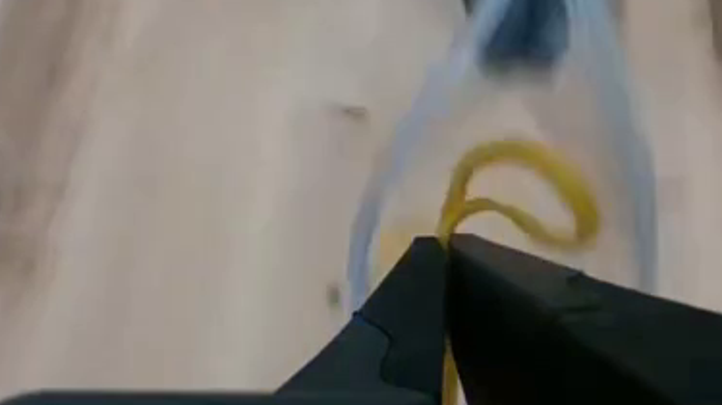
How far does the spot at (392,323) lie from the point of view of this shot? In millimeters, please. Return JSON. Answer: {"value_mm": 75}
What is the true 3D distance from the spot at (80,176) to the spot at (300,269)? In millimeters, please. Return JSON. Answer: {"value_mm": 117}
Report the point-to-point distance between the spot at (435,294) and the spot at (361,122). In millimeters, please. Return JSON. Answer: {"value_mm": 245}
